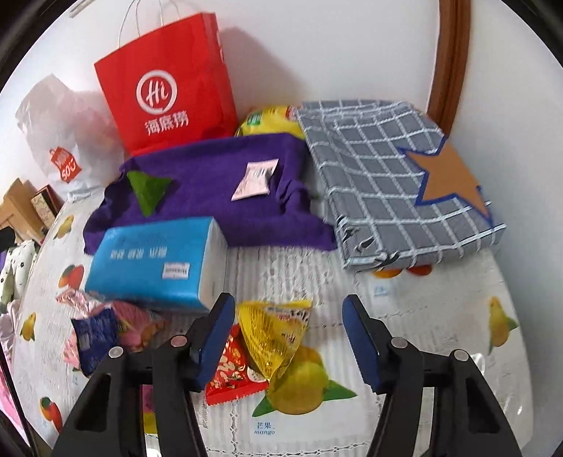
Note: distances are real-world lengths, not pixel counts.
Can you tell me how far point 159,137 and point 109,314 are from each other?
0.347 metres

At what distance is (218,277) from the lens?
0.695ft

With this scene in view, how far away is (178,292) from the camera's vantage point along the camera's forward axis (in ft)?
0.536

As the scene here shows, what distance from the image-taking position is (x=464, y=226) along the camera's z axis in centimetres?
21.6

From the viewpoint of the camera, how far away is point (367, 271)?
0.222 meters

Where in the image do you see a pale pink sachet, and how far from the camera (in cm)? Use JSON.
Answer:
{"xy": [256, 179], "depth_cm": 30.1}

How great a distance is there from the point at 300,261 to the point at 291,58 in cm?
39.4

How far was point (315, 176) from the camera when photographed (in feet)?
1.082

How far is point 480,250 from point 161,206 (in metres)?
0.473

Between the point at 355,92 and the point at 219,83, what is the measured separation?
11.23 inches

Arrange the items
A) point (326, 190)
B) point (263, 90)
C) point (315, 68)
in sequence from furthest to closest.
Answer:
1. point (263, 90)
2. point (315, 68)
3. point (326, 190)

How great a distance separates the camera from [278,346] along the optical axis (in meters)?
0.148

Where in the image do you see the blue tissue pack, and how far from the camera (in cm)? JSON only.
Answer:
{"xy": [152, 263], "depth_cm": 17.9}

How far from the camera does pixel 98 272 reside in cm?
17.7

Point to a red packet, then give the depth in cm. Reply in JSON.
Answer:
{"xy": [232, 368], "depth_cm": 15.4}

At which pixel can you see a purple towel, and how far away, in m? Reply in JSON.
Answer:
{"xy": [218, 183], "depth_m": 0.333}

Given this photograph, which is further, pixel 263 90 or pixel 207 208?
pixel 263 90

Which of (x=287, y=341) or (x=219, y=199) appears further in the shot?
(x=219, y=199)

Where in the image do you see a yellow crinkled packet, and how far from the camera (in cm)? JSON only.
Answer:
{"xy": [274, 330], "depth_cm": 15.3}

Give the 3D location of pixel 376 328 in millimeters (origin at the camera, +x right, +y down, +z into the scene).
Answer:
(38, 40, 79)

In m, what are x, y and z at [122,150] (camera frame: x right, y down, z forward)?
(-0.350, -0.176, 0.383)

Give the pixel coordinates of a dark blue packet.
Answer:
[94,336]

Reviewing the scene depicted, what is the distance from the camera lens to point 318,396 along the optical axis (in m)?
0.148
